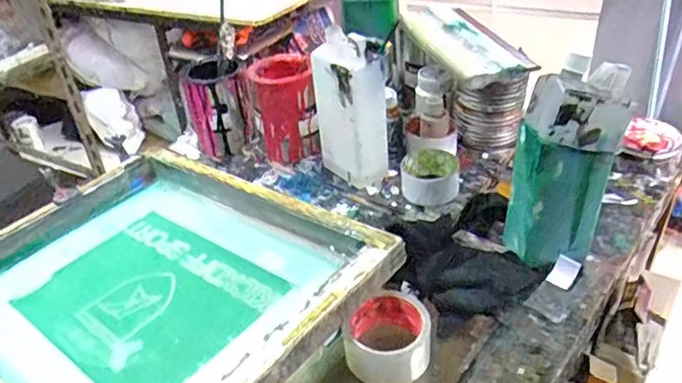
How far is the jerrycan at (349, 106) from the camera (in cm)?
80.7
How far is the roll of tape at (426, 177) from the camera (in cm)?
80.0
